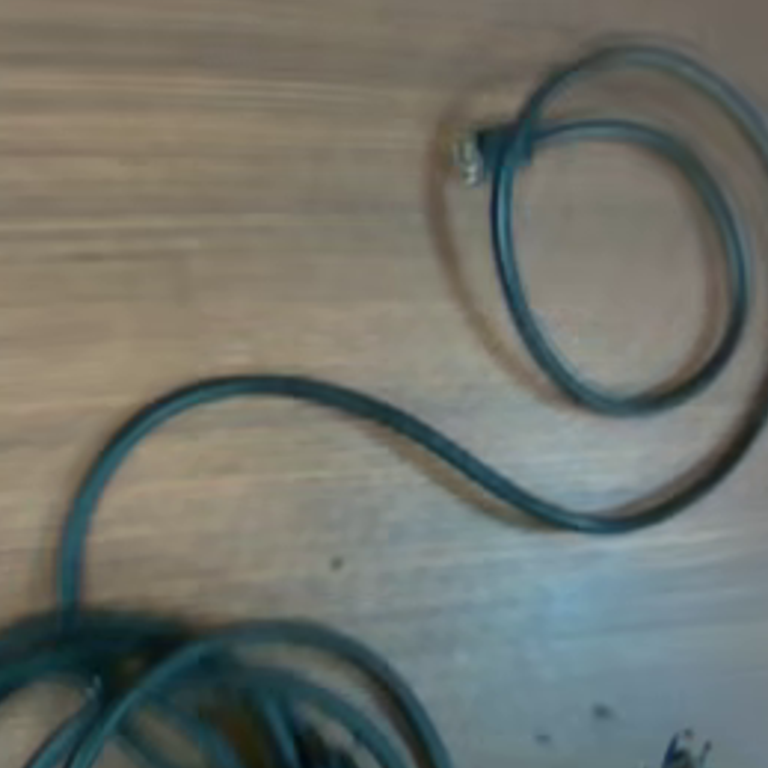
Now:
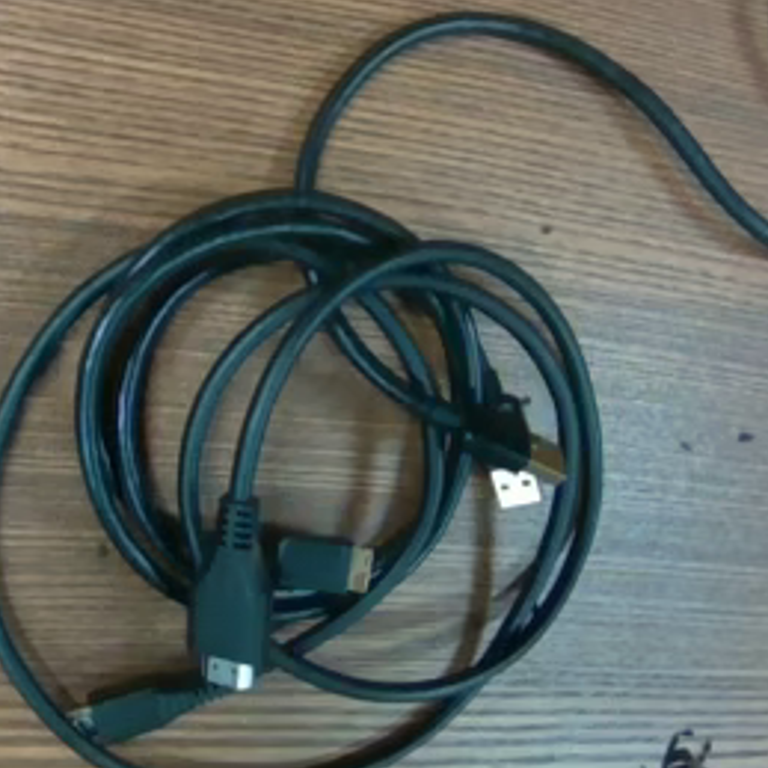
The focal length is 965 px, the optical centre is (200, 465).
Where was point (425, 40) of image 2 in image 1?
[167, 417]
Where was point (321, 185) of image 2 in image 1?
[89, 586]
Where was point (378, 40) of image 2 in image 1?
[117, 429]
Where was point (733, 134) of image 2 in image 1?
[501, 425]
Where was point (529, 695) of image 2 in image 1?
out of view
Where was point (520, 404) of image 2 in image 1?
out of view
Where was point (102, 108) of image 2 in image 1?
out of view
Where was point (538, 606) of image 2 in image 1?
out of view
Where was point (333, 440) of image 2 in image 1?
out of view
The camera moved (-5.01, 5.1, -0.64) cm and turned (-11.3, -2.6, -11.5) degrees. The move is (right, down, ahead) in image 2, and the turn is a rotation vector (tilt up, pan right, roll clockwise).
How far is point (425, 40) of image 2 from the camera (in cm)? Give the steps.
In image 1: (167, 417)
Lens distortion: small
With the camera's turn undone = (167, 417) rotated by (11.3, 2.6, 11.5) degrees = (240, 222)
Parallax in x = 240 − 425 = -185 px
Pixels from centre = 240 − 200 = 40 px
Depth = (focal length × move right − pixels from centre × move ahead) ÷ parallax = (965 × (-5.01) − 40 × (-0.64)) ÷ (-185) = (-4834.65 − (-25.6)) ÷ (-185) = -4809.05 ÷ (-185) = 26.0 cm
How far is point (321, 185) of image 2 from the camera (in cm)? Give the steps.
In image 1: (89, 586)
Lens distortion: small
With the camera's turn undone = (89, 586) rotated by (11.3, 2.6, 11.5) degrees = (131, 376)
Parallax in y = 376 − 185 = 191 px
Pixels from centre = 376 − 465 = -89 px
Depth = (focal length × move down − pixels from centre × move ahead) ÷ parallax = (965 × 5.1 − (-89) × (-0.64)) ÷ 191 = (4921.5 − 56.96) ÷ 191 = 4864.54 ÷ 191 = 25.5 cm
